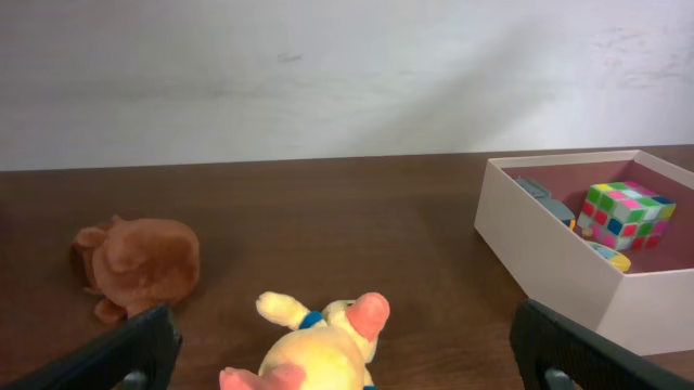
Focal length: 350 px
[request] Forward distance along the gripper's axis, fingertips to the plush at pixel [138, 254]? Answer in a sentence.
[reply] The axial distance from the jaws to the plush at pixel [138, 254] is 16.6 centimetres.
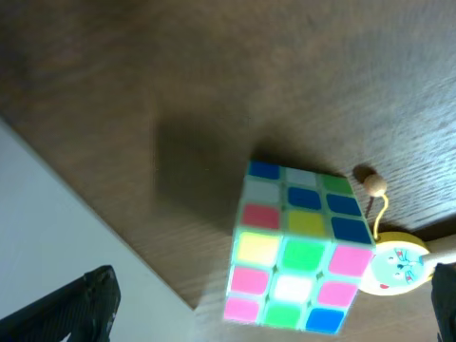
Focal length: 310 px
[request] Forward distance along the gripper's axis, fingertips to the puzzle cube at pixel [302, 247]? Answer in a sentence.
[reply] The axial distance from the jaws to the puzzle cube at pixel [302, 247] is 2.6 centimetres.
